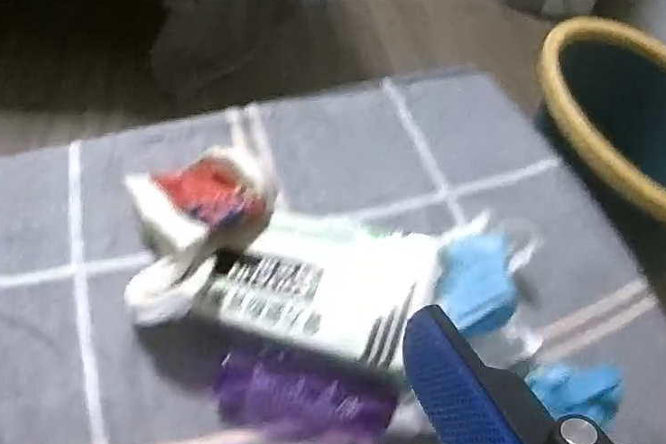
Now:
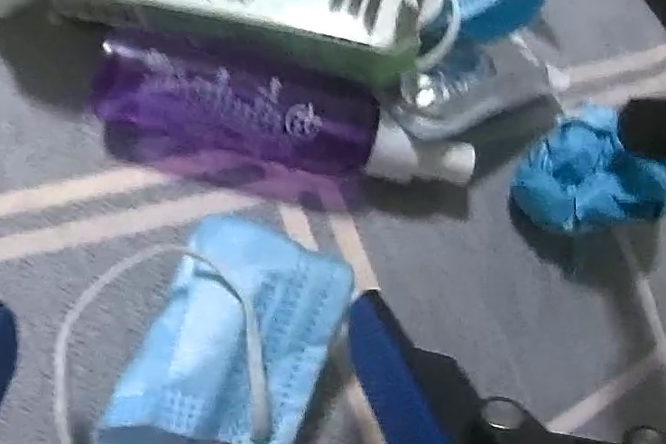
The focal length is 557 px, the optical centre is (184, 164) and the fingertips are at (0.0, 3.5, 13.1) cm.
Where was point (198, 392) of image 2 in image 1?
out of view
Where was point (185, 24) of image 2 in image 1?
[276, 345]
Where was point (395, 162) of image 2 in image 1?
[406, 427]
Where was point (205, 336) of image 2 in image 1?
out of view
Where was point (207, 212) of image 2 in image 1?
out of view
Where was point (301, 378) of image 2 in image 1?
out of view
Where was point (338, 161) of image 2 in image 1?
[370, 429]
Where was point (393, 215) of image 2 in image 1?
out of view
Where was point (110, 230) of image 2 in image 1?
out of view
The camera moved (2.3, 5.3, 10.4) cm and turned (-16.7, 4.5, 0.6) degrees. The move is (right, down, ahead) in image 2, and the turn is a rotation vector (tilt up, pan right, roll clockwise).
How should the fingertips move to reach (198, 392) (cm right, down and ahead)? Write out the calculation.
Same point in image 1: out of view, so can't triangulate
Depth by eye ≈ 12.1 cm
Right of the camera ≈ 0.3 cm
Down from the camera ≈ 5.3 cm
Offset = (right, down, depth) - fingertips = (0.3, 5.3, 12.1) - (0.0, 3.5, 13.1) = (0.3, 1.8, -1.0) cm
Between the fingers? maybe
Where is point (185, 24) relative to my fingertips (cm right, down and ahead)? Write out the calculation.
Same point in image 1: (276, 345)
Lens distortion: too large to triangulate
Depth by eye ≈ 17.3 cm
Right of the camera = (x - centre x) * depth / focal length = (185 - 184) * 17.3 / 557 = 0.0 cm
Down from the camera = (y - centre y) * depth / focal length = (24 - 164) * 17.3 / 557 = -4.3 cm
Offset = (right, down, depth) - fingertips = (0.0, -4.3, 17.3) - (0.0, 3.5, 13.1) = (0.0, -7.8, 4.2) cm
Between the fingers? no
